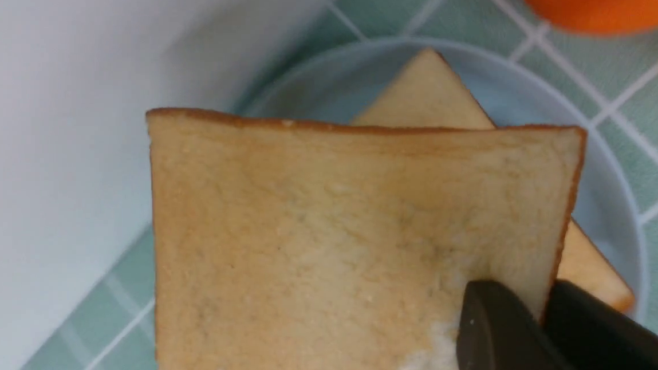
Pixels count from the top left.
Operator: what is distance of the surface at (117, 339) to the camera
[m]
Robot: Approx. 0.298 meters.
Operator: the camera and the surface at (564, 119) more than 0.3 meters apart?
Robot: Nope.
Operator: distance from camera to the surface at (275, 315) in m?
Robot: Approx. 0.117 meters.
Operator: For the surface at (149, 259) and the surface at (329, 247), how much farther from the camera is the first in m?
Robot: Approx. 0.176 meters.
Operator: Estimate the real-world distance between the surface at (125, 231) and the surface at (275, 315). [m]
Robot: Approx. 0.182 meters.
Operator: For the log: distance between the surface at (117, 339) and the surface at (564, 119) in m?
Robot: Approx. 0.262 meters.
